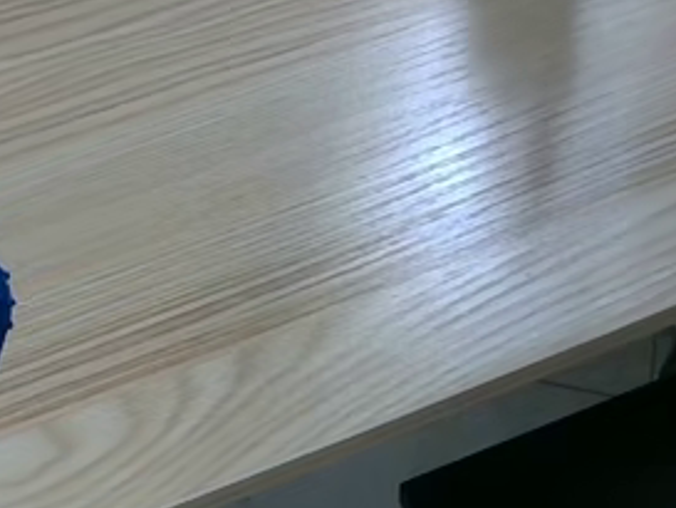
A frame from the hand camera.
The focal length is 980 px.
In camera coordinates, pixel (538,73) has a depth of 30.4 cm.
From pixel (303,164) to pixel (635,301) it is 10.3 cm.
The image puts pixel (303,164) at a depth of 29.3 cm.
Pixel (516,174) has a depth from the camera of 28.7 cm.
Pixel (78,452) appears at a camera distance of 25.5 cm.
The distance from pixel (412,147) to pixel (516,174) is 3.2 cm.
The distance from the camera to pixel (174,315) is 27.2 cm.
